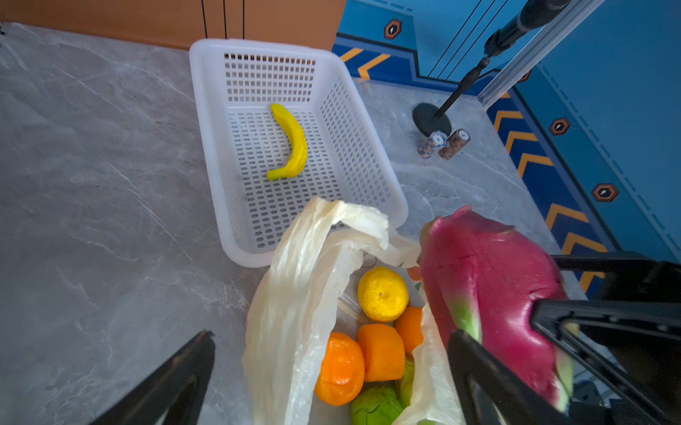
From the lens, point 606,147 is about 58.4 cm away.
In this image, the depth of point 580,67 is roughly 61.9 cm.
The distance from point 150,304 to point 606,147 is 98.1 cm.
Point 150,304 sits 30.3 cm from the camera.
